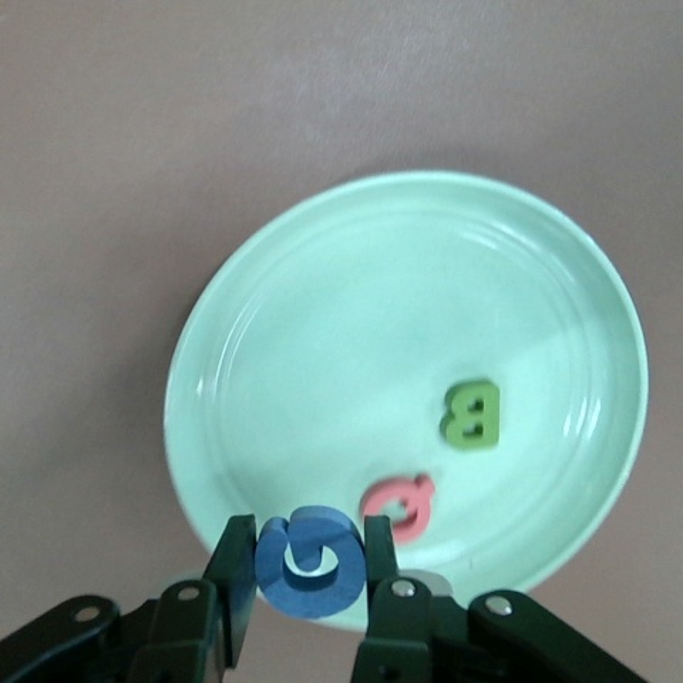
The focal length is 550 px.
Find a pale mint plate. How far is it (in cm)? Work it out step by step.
Pixel: (396, 288)
Edge pixels: (185, 328), (641, 428)
Apparent span = √((641 − 185)² + (428 − 328)²) = 467 px
Real span ≈ 19.2 cm
Depth = focal length × real span ÷ apparent span = 550 × 19.2 ÷ 467 = 22.6 cm
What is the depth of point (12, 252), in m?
0.213
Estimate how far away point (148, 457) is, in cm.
24.3
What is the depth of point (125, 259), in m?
0.219
